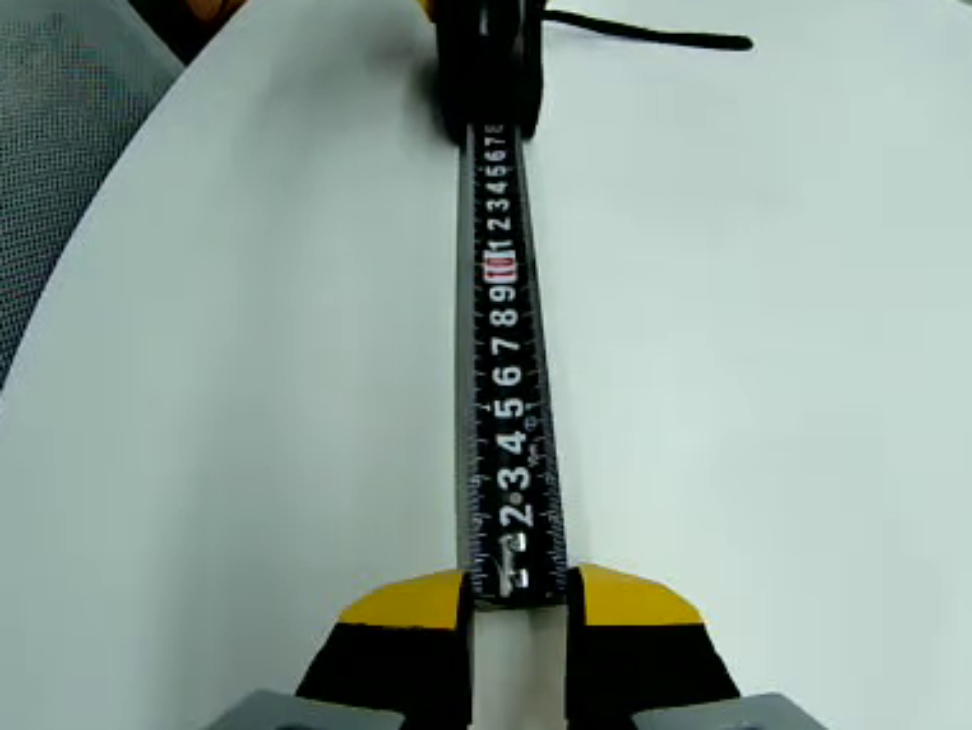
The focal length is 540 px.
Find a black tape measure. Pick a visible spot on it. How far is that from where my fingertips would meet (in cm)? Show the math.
Where the fingertips would meet: at (539, 552), depth ≈ 12.5 cm
Black tape measure: at (511, 478), depth ≈ 13.4 cm
Forward = object depth - fingertip depth = 13.4 - 12.5 = 0.9 cm
Right of the fingertips ≈ -0.7 cm
Down from the fingertips ≈ -1.7 cm
Straight-line distance = √(forward² + right² + down²) = √(0.9² + (-0.7)² + (-1.7)²) = 2.0 cm
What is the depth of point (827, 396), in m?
0.161
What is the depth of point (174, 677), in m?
0.106
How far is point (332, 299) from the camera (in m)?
0.186
